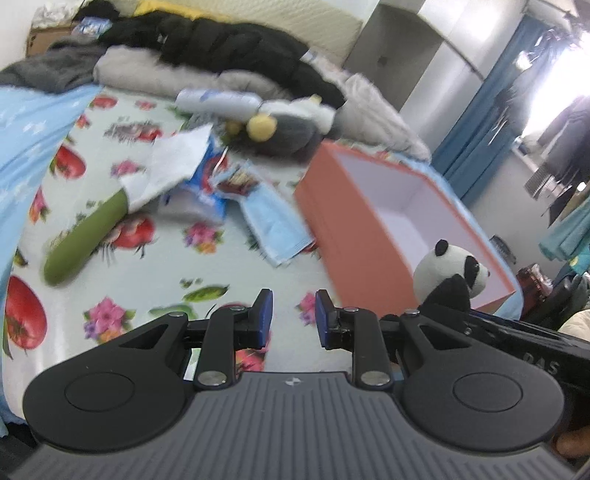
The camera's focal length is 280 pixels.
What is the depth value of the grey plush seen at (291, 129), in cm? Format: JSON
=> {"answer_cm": 51.3}
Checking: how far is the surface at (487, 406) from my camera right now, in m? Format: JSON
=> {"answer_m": 0.040}
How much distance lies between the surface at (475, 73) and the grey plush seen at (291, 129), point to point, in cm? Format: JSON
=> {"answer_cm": 237.0}
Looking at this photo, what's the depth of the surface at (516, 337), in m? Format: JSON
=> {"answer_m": 0.101}
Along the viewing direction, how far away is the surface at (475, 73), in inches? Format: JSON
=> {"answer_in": 69.0}
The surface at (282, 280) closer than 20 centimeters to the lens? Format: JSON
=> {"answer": false}
